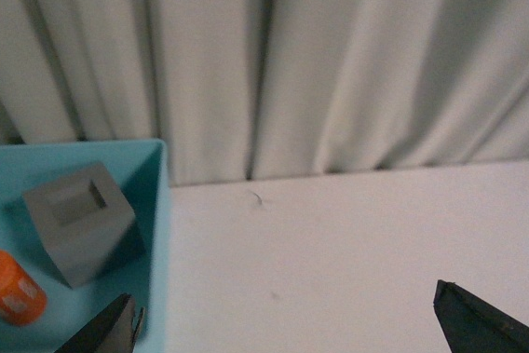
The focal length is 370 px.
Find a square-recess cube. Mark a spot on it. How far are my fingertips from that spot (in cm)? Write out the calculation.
Where the fingertips would meet: pixel (269, 296), depth ≈ 10.0 cm
Square-recess cube: pixel (83, 217), depth ≈ 37.2 cm
Ahead = object depth - fingertip depth = 37.2 - 10.0 = 27.2 cm
Right of the fingertips ≈ -16.5 cm
Down from the fingertips ≈ -1.8 cm
Distance = √(ahead² + right² + down²) = √(27.2² + (-16.5)² + (-1.8)²) = 31.9 cm
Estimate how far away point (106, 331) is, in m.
0.082
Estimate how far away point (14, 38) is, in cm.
32.3
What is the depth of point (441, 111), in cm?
45.6
